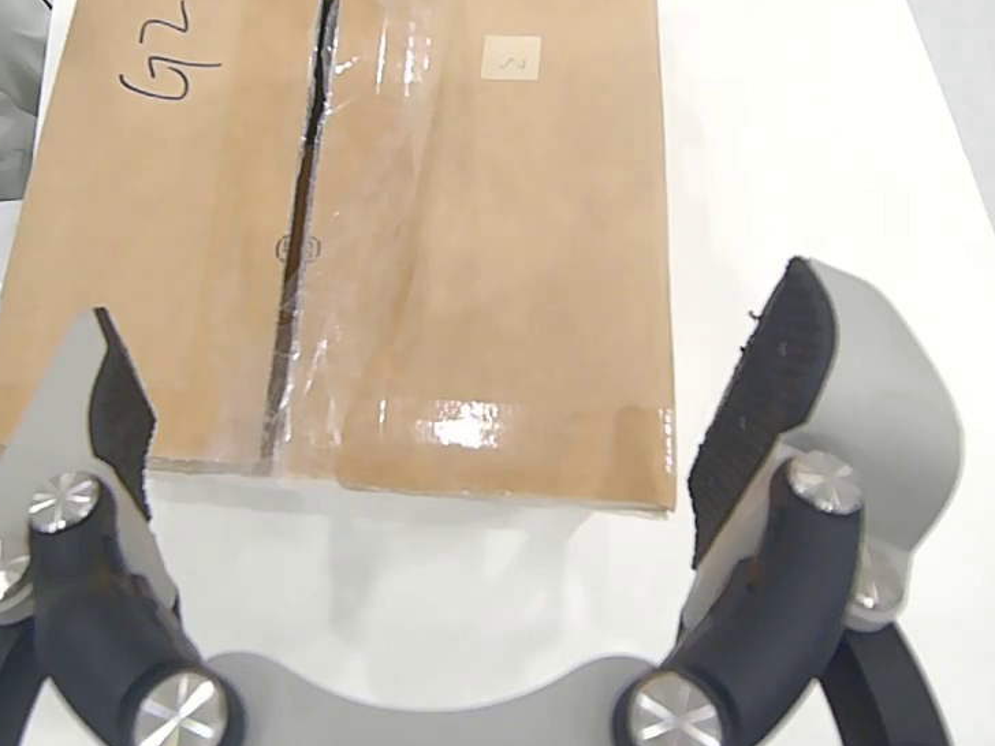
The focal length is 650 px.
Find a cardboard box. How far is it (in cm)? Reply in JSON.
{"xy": [423, 288], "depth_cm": 21.0}
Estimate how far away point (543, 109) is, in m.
0.23
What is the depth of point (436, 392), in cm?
19.9
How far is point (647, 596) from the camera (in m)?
0.32
